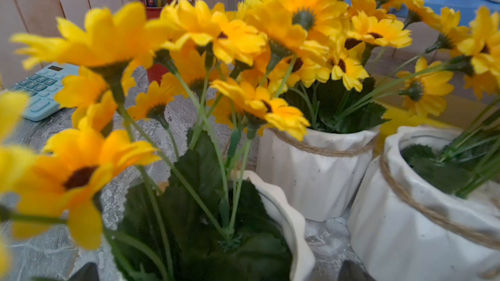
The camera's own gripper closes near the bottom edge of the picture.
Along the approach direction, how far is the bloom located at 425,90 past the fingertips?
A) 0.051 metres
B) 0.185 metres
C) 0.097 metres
C
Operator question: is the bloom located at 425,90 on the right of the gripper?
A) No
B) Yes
B
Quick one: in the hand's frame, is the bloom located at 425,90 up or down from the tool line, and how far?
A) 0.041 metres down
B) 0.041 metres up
B
